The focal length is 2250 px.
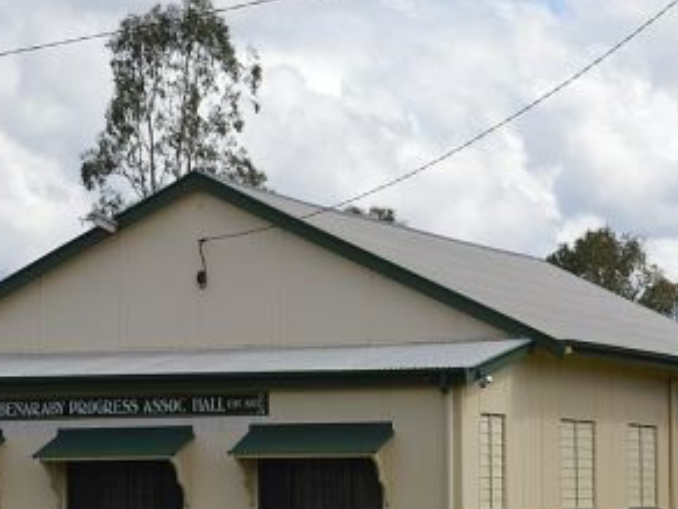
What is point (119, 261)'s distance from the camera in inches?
1171

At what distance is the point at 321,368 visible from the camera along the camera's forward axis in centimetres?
2649

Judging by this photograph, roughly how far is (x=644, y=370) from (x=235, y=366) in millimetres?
7734

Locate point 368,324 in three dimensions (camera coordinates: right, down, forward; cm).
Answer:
(36, 87, 2814)

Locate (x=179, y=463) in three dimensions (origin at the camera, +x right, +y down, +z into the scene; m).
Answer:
(-1.92, 2.52, 26.99)

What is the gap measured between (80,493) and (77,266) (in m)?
3.61

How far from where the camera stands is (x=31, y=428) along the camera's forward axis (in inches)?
1104

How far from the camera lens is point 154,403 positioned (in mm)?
27352

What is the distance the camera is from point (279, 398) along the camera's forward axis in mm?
26774

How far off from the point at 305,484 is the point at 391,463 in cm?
118

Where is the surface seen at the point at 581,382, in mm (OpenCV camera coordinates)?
(3244, 1706, 29950)

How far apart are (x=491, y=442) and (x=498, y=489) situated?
23.2 inches

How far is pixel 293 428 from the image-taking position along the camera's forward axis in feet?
86.8

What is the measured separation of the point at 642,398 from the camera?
106 ft

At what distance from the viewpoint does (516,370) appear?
27.7m

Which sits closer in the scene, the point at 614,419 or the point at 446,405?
the point at 446,405

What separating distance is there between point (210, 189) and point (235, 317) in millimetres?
1690

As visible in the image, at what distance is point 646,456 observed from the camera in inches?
1278

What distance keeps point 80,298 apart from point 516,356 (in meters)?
6.35
